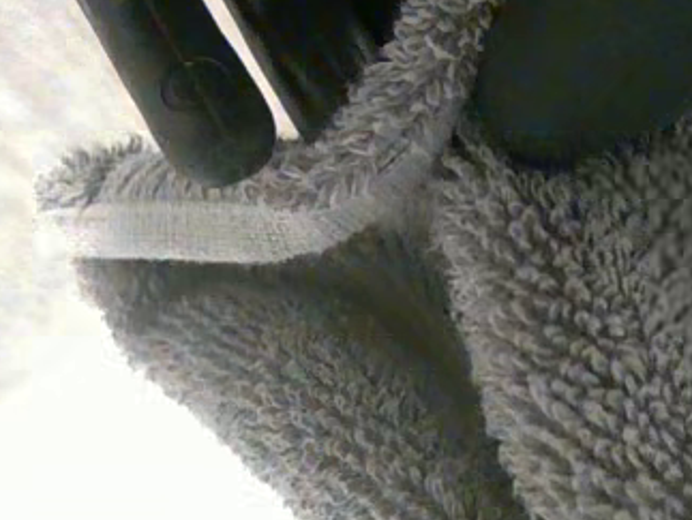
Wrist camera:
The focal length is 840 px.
### please estimate depth for the surface at (97, 360)
a: 16.2 inches
b: 23.1 inches
b: 23.1 inches

### please estimate depth for the surface at (58, 388)
a: 102.8 inches
b: 22.8 inches
c: 37.7 inches
d: 62.2 inches
b: 22.8 inches

### please estimate depth for the surface at (28, 215)
a: 25.3 inches
b: 66.2 inches
c: 40.9 inches
a: 25.3 inches

